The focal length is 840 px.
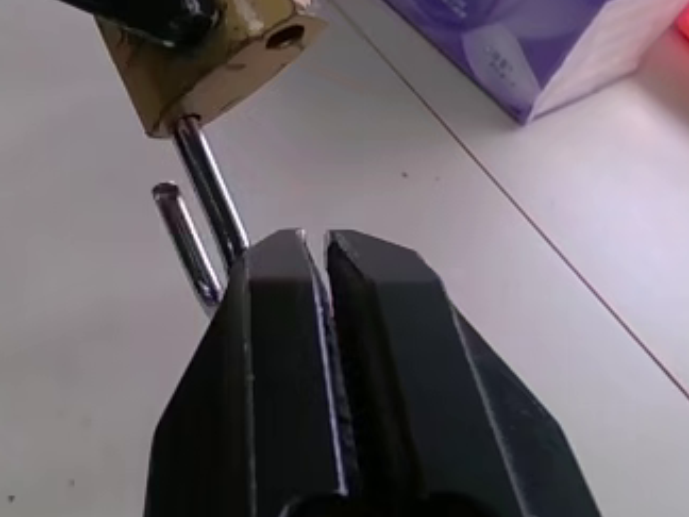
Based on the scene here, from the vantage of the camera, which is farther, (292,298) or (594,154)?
(594,154)

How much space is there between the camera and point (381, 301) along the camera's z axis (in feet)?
0.243

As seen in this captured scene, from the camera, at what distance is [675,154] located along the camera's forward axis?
0.368 m

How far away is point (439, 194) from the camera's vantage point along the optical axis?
0.993 ft

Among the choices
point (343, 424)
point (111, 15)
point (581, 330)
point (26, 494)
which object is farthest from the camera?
point (581, 330)

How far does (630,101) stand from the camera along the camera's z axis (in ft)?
1.248

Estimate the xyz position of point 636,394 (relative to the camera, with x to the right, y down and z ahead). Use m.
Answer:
(0.086, 0.041, 0.267)

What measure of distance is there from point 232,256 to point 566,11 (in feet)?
0.778

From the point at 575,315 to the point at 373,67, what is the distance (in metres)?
0.123

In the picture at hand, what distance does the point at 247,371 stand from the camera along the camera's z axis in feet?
0.221

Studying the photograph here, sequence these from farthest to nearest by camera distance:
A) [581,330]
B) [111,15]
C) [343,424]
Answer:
[581,330] → [111,15] → [343,424]

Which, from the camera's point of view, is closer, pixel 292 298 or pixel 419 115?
pixel 292 298

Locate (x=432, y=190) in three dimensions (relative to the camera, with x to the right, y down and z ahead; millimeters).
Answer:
(30, -24, 302)

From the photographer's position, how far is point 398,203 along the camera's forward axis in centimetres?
29.3

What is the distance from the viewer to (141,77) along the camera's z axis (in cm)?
11.5

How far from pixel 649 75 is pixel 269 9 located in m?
0.332

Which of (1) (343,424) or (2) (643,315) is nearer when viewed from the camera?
(1) (343,424)

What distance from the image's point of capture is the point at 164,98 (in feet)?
0.371

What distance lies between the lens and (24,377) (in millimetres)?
183

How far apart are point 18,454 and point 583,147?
25.3 cm

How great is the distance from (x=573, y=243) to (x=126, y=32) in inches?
8.76

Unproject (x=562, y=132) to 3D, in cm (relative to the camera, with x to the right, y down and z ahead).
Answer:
(8.5, -5.0, 34.8)

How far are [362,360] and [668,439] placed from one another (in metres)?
0.212
